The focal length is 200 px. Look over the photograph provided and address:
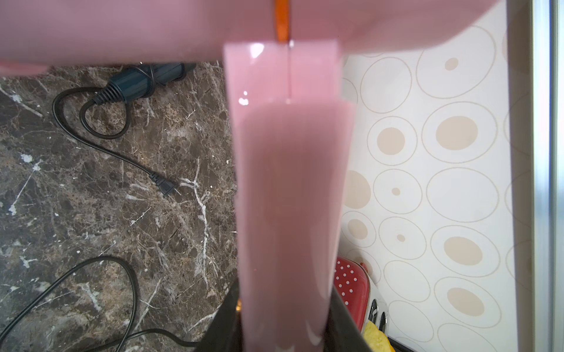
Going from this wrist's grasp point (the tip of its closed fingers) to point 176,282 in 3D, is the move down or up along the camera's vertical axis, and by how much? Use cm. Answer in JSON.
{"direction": "down", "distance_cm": 12.0}

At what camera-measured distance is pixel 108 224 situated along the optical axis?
0.908 ft

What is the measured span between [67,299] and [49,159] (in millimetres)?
166

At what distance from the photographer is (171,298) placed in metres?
0.328

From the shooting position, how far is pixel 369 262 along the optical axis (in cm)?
56.3

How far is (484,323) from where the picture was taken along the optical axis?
1.323 ft

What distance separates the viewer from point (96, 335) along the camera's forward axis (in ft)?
0.879

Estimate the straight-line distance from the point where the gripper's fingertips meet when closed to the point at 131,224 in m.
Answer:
0.301

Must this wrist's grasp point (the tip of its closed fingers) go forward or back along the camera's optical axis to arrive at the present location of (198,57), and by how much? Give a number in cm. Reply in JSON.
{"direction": "back", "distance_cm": 4.4}

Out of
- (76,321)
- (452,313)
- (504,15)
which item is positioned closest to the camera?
(76,321)

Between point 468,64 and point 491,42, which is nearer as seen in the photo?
point 491,42

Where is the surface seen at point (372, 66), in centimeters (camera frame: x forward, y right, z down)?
(42.8, 19.9, -22.0)

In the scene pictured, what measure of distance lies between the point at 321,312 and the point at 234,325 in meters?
0.030

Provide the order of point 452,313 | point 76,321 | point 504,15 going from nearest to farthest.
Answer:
point 76,321 < point 504,15 < point 452,313

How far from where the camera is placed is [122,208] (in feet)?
0.943

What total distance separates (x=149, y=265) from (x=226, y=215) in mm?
142

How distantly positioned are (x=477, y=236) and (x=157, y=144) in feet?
1.965

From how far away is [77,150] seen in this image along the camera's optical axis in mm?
258

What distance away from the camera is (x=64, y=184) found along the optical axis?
24.9 centimetres

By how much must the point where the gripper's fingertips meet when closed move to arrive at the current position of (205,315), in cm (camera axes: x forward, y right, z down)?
(27.1, -14.1, 19.3)

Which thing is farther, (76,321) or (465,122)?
(465,122)

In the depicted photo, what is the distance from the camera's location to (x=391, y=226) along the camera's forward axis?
493 millimetres

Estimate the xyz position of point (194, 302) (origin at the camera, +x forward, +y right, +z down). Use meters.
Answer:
(0.353, -0.156, 0.213)

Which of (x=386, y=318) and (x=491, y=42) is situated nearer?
(x=491, y=42)

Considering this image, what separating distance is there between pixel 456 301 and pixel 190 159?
0.620m

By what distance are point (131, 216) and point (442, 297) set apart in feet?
2.116

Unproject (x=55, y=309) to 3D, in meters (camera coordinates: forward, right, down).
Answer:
(0.243, -0.279, 0.155)
